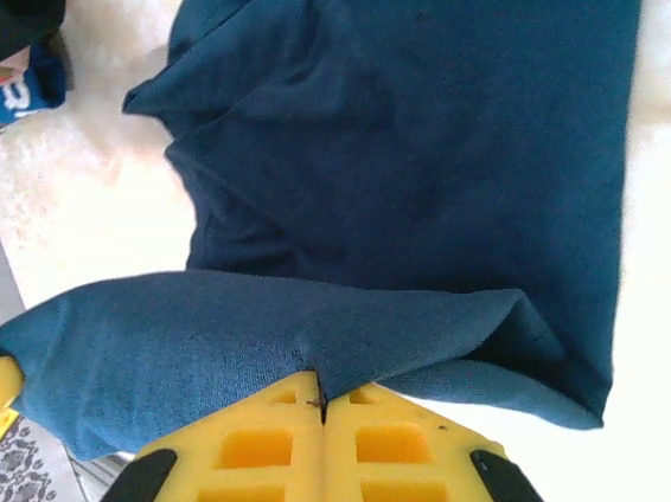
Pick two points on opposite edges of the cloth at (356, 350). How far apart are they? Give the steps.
Real span ≈ 22.8 cm
Edge pixels: (24, 372), (554, 338)
Span in pixels = √((554 - 24)² + (372 - 338)²) = 531 px
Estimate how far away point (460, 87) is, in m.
0.190
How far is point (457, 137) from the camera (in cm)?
19.7
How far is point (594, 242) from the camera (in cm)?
18.1
